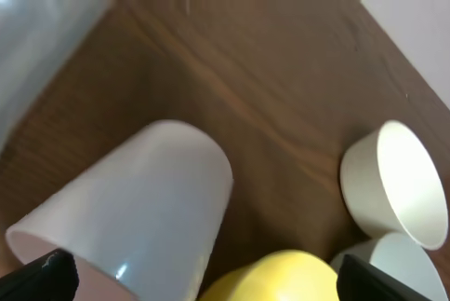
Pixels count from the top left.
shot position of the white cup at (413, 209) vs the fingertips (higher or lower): Higher
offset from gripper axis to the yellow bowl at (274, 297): Right by 49 millimetres, then down by 95 millimetres
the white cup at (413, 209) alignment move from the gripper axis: Right by 218 millimetres, then down by 98 millimetres
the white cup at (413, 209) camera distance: 311 millimetres
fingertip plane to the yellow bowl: 78 millimetres
